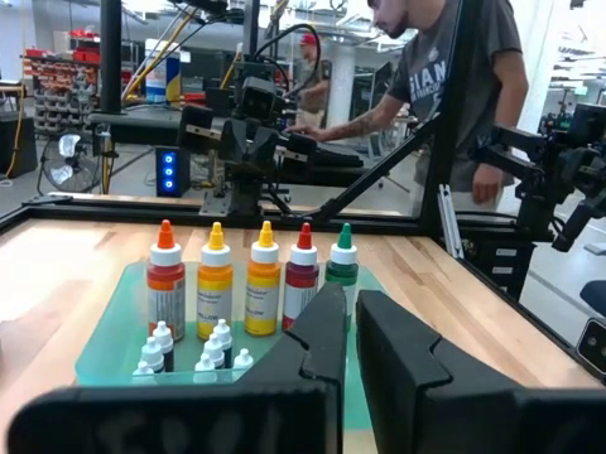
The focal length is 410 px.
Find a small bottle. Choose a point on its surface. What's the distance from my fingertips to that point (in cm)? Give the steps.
Where the fingertips would meet: pixel (355, 302), depth: about 11.0 cm
Small bottle: pixel (261, 266), depth: about 36.2 cm
Forward = object depth - fingertip depth = 36.2 - 11.0 = 25.2 cm
Right of the fingertips: about -5.9 cm
Down from the fingertips: about 1.3 cm
Total distance = sqrt(forward^2 + right^2 + down^2) = sqrt(25.2^2 + (-5.9)^2 + 1.3^2) = 25.9 cm
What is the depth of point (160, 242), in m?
0.35
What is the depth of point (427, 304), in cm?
45.5
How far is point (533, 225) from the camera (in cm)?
66.4
